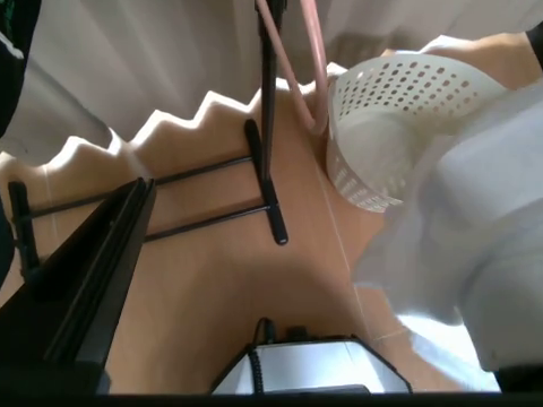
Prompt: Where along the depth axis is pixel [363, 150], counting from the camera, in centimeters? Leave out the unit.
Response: 120.3

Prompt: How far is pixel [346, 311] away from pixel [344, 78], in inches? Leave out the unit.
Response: 26.0

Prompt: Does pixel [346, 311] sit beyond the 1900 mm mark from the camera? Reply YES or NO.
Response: NO

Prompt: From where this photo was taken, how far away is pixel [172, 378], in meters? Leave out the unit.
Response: 1.056

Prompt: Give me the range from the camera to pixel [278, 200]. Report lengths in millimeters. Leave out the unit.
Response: 1177

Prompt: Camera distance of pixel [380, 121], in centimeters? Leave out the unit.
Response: 120.3

